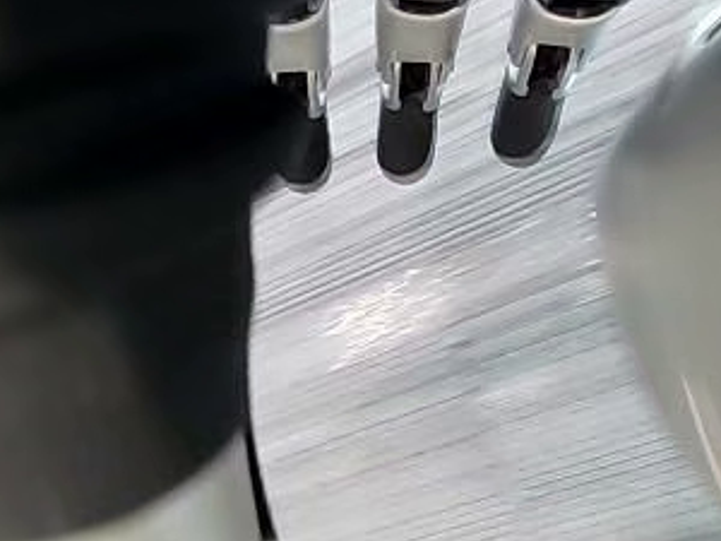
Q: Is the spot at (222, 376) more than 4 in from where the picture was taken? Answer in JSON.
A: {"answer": false}
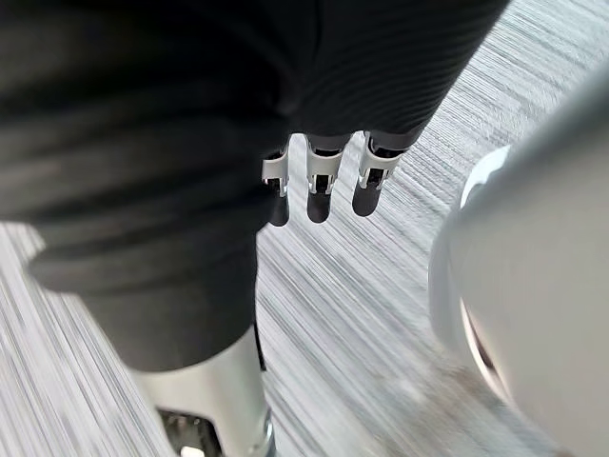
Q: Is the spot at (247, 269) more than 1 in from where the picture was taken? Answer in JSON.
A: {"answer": true}
